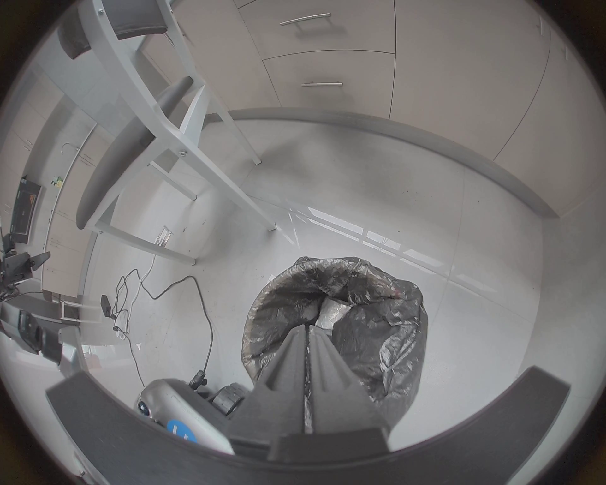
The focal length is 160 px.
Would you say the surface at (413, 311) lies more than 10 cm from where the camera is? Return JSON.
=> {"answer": true}
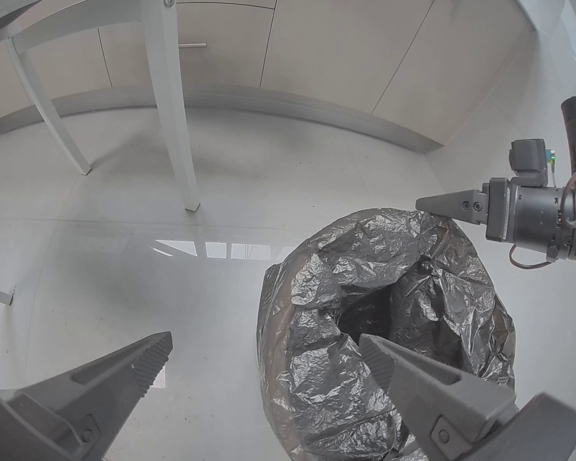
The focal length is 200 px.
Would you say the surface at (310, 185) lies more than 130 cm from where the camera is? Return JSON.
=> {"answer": false}
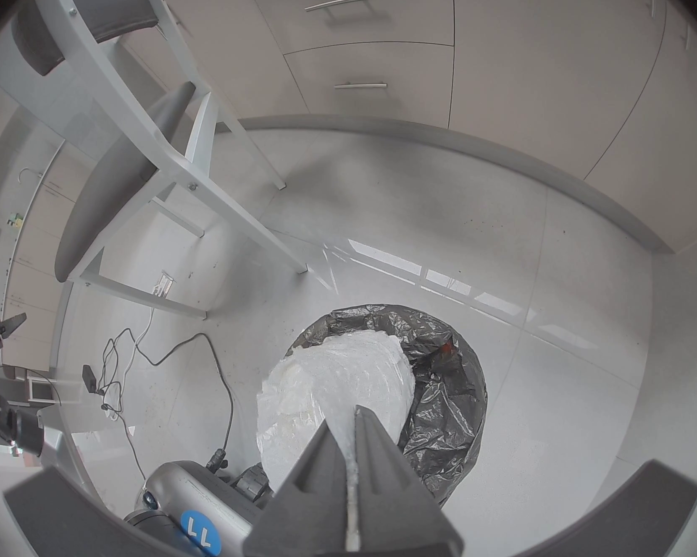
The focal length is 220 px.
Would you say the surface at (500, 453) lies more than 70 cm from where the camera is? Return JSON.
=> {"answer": false}
